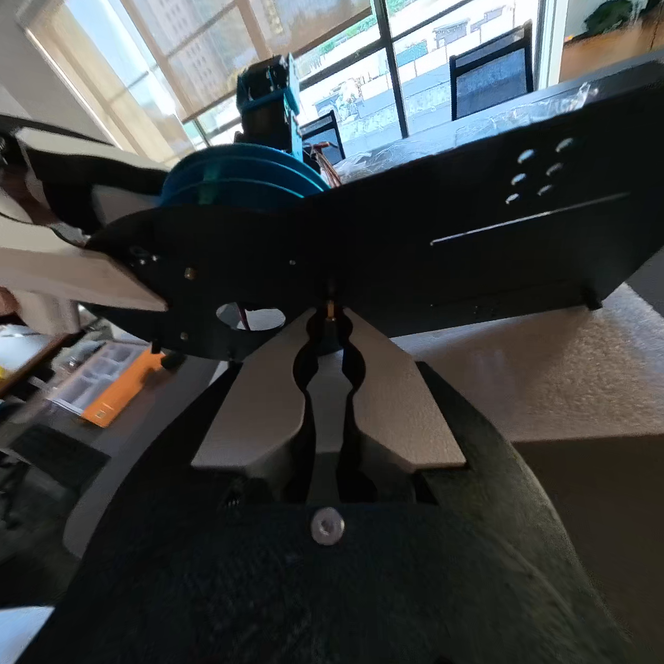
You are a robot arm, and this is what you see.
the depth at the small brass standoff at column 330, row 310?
5.9 inches
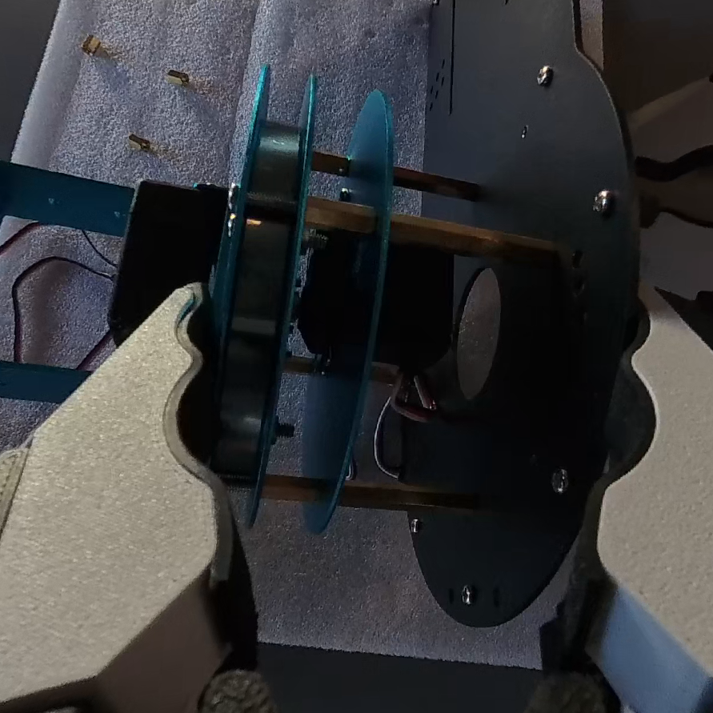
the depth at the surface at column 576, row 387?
4.9 inches
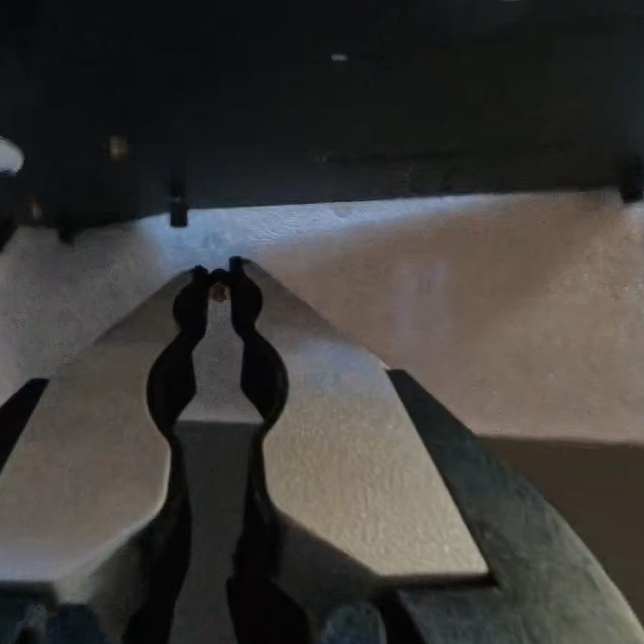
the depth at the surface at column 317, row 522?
2.8 inches
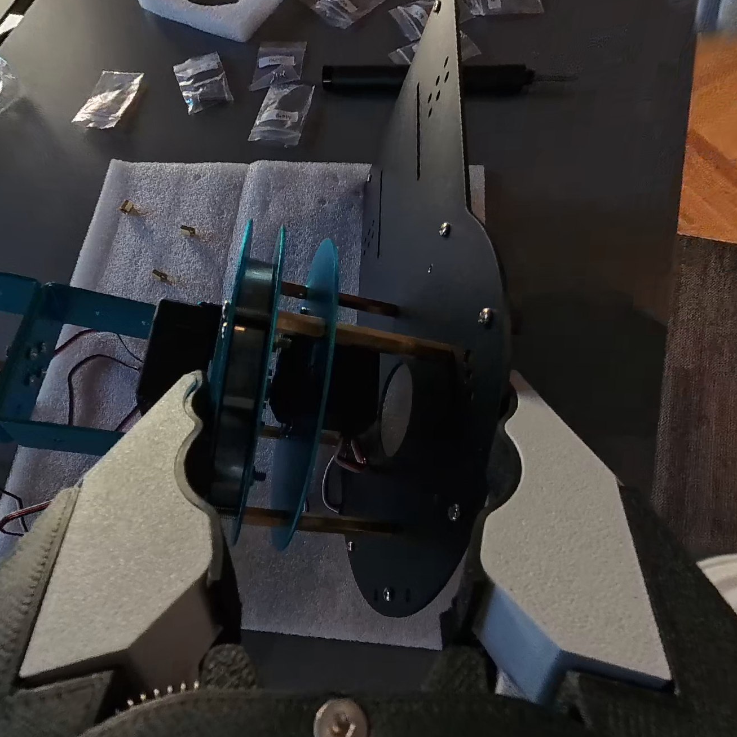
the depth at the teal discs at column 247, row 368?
4.8 inches
